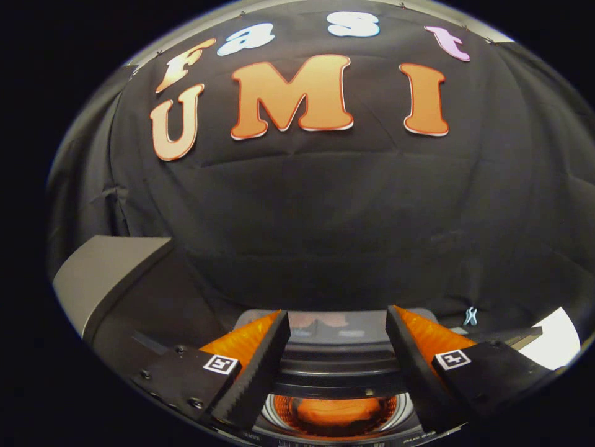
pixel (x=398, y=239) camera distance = 0.607 m
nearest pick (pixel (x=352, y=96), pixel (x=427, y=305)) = pixel (x=352, y=96)
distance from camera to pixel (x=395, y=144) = 0.482 m
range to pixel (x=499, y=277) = 0.609 m
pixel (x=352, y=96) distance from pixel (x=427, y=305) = 1.040 m
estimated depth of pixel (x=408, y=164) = 0.499 m
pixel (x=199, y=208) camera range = 0.685 m
